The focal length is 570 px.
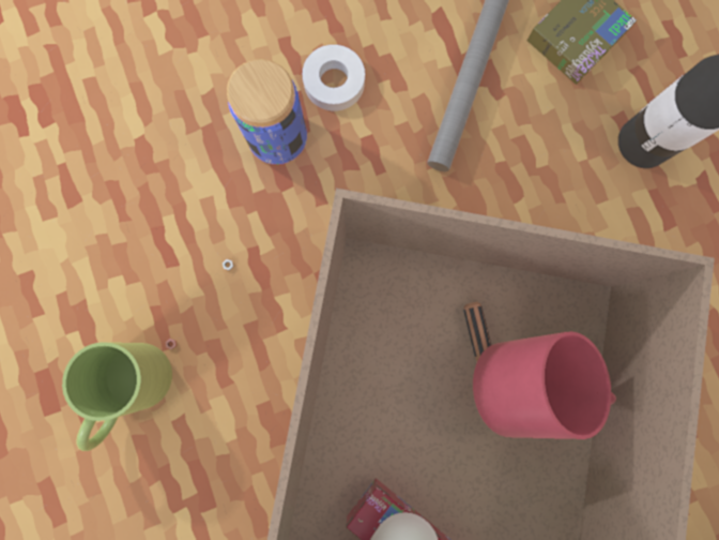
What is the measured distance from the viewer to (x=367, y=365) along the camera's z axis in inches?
23.41

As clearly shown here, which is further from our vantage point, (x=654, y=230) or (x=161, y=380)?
(x=654, y=230)

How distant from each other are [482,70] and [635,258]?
274 mm

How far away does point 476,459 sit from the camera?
0.583 m

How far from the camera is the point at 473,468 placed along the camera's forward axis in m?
0.582

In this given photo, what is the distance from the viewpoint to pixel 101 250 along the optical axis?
0.612 meters

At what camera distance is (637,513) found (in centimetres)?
47.4

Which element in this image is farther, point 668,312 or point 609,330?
point 609,330

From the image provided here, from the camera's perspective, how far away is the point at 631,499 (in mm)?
487

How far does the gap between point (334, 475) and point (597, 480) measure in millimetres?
259

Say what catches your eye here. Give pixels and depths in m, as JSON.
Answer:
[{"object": "bottle", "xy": [716, 91], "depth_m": 0.474}, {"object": "box", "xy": [580, 34], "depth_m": 0.619}, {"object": "mug", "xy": [523, 389], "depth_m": 0.471}]

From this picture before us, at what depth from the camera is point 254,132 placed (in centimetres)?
53.1

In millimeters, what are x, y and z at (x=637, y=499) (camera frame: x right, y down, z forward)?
(234, 193, 478)

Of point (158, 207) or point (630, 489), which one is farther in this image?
point (158, 207)

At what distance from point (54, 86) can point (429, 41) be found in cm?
41.7

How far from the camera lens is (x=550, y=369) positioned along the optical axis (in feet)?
1.803

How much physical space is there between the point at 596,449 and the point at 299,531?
0.309 metres

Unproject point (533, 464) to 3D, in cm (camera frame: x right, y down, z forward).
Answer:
(17.7, 19.8, 58.2)
